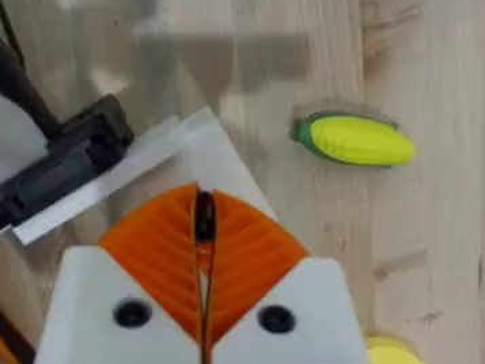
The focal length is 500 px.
Query: How far does the white holder at pixel 173,152 sit from the vegetable at pixel 357,141, in millimetres? Digits only.
Result: 211
Query: Distance of the white holder at pixel 173,152 from the lens, in millimetres? Digits only.
Result: 185
Query: Tell me how far into the scene the vegetable at pixel 357,141 sits, measured from the camera. I need it in millimetres. Digits only.
Result: 354
Query: Let's figure out how wide the vegetable at pixel 357,141 is. I need it in millimetres. Digits only.
Result: 37
Query: Looking at this picture, how long is the vegetable at pixel 357,141, in millimetres? Digits only.
Result: 91
